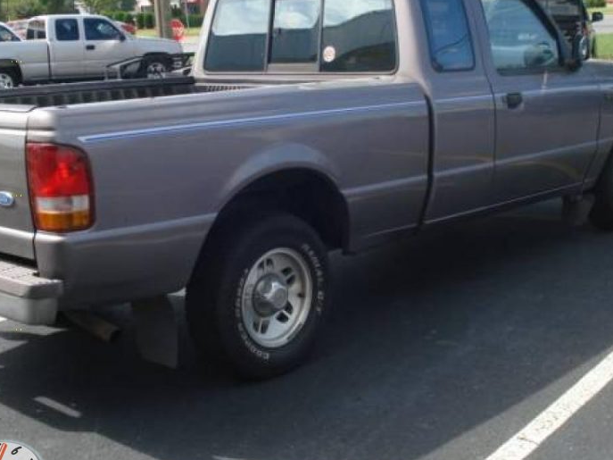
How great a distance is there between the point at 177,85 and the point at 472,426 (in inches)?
129

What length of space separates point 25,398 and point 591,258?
13.1 feet

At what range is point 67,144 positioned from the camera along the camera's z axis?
11.9ft

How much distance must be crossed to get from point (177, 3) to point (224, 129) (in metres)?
69.7

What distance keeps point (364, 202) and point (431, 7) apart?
4.41 ft

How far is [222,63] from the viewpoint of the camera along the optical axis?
630 cm

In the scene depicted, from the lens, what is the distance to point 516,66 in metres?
5.91

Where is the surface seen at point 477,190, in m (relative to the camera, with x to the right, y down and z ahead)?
(1.02, -0.24, 5.61)

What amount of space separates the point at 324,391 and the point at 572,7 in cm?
1517

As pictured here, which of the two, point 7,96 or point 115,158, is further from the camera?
point 7,96

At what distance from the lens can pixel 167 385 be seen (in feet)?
15.0

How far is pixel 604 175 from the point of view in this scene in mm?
6934

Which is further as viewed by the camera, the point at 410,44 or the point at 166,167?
the point at 410,44

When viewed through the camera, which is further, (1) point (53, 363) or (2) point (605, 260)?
(2) point (605, 260)

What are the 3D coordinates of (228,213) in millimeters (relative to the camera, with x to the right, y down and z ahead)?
(-370, -77, 4424)

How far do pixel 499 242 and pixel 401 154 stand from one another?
2.34m

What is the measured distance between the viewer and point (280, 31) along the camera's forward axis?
5.92m

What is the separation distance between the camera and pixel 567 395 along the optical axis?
4.33 meters

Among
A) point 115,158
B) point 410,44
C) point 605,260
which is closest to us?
point 115,158

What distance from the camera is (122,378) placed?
15.4 feet

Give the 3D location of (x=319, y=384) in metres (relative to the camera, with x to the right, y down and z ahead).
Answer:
(0.06, 0.74, 4.51)

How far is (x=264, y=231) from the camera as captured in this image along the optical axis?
438 centimetres

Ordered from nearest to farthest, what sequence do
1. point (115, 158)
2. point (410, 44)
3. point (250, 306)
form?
point (115, 158) < point (250, 306) < point (410, 44)
